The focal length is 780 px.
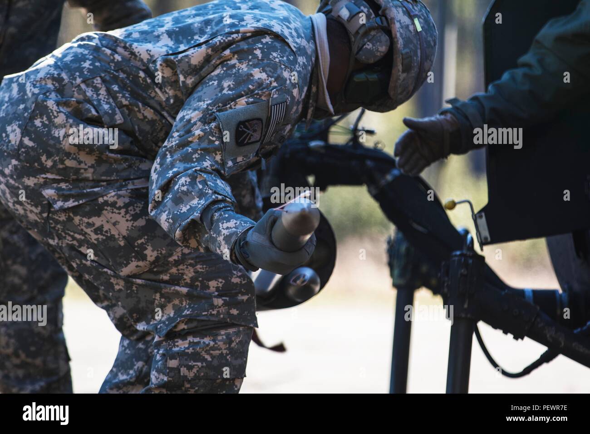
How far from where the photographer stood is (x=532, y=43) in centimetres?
243

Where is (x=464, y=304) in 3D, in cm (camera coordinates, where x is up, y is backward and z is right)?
(-25, -219, 48)

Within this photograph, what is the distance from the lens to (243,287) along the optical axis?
6.49 feet

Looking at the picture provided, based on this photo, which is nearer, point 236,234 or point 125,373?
point 236,234

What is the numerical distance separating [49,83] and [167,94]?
302 millimetres

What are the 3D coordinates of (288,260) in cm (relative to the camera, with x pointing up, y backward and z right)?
(-8, -144, -1)

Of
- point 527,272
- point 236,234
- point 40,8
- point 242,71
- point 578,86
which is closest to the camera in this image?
point 236,234

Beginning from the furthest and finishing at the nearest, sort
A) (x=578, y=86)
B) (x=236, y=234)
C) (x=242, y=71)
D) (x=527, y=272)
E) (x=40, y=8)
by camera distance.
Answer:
(x=527, y=272) > (x=40, y=8) > (x=578, y=86) > (x=242, y=71) > (x=236, y=234)

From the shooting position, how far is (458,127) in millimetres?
2486

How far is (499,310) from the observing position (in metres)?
2.21

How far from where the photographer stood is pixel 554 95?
2301mm

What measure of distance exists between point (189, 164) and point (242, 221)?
0.21 m

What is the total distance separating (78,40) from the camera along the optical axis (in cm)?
207

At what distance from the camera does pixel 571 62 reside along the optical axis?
2.25m

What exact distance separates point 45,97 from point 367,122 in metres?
7.29

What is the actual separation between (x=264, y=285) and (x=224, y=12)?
0.88m

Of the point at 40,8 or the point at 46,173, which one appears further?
the point at 40,8

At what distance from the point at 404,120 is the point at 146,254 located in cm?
97

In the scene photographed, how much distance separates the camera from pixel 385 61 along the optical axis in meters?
2.08

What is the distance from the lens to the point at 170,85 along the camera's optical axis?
1.92 metres

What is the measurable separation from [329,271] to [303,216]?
133cm

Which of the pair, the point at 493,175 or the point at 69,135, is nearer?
the point at 69,135

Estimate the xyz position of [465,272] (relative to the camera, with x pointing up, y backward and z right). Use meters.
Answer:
(-0.15, -2.19, 0.48)
